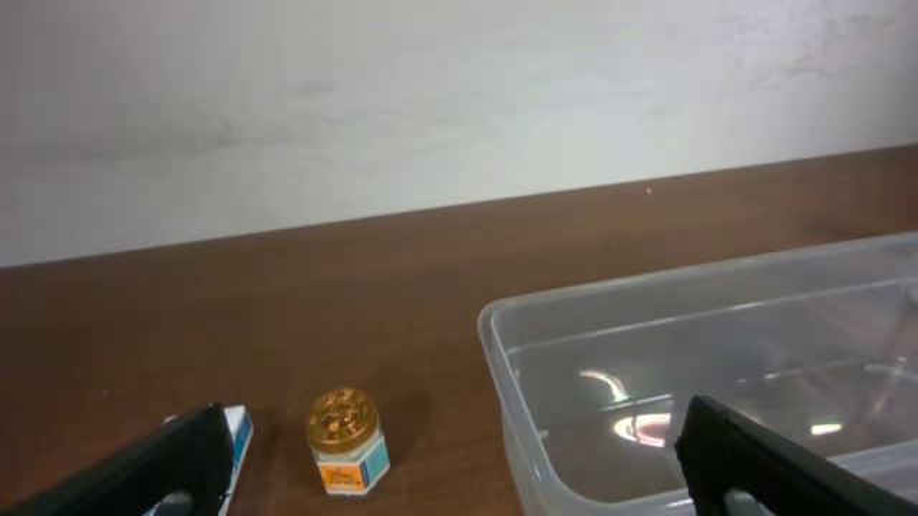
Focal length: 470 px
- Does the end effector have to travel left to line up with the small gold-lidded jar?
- Yep
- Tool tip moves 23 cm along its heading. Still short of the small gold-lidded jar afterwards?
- Nope
